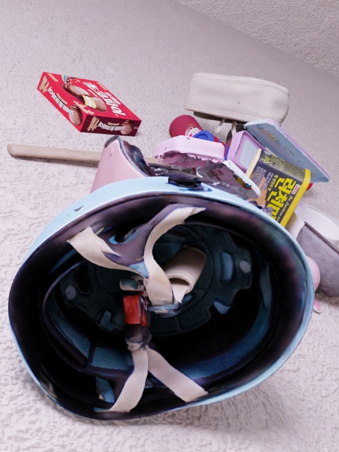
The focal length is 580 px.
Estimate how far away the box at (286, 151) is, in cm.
110.6
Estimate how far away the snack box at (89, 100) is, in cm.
109.7
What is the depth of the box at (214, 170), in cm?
88.4
